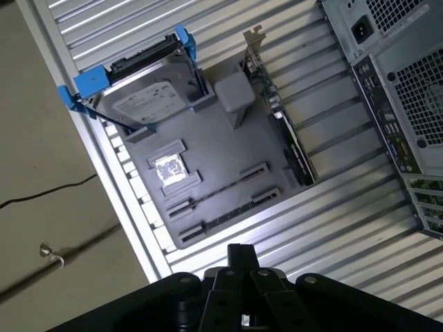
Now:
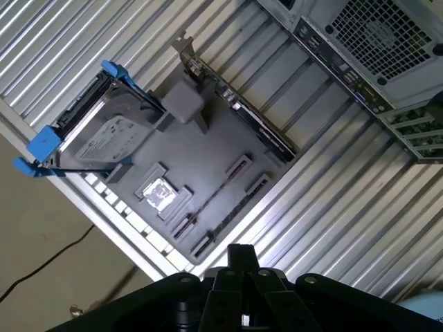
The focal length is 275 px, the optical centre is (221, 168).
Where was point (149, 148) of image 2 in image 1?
[177, 122]
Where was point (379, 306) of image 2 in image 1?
on the gripper
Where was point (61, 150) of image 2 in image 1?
[105, 94]
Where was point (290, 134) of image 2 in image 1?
[314, 160]
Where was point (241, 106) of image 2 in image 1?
[282, 116]
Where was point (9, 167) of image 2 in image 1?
[26, 89]
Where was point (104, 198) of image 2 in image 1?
[116, 153]
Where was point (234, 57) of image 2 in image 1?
[288, 68]
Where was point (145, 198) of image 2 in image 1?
[156, 168]
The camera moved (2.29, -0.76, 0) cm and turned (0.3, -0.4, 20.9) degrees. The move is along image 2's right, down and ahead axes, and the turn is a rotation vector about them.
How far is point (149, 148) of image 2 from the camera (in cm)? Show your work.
In image 1: (177, 122)
Lens distortion: small
Without the rotation = (177, 122) rotated by (-0.3, 0.4, -20.9) degrees = (166, 142)
Parallax in x = 166 - 149 = 17 px
Pixels from centre = 166 - 221 = -55 px
Depth = (focal length * move right - pixels from centre * move ahead) / parallax = (275 * 2.29 - (-55) * 0) / 17 = (629.75 - 0) / 17 = 629.75 / 17 = 37.0 cm
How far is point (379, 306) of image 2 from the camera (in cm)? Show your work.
In image 1: it moves with the camera, so can't triangulate
Depth by eye ~ 9.0 cm
